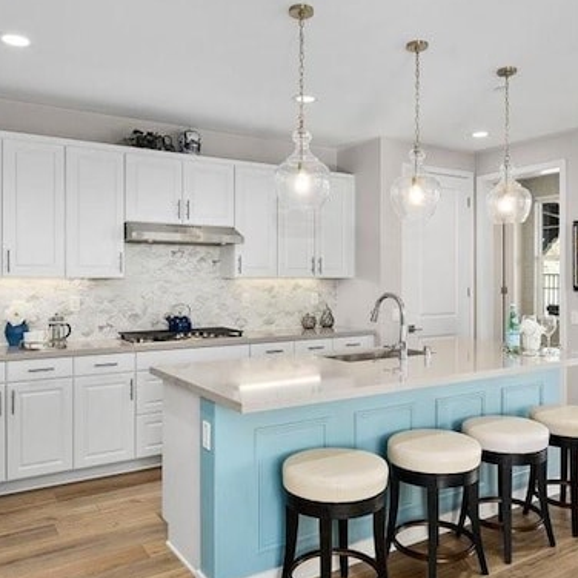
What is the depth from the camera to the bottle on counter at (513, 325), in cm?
380.7
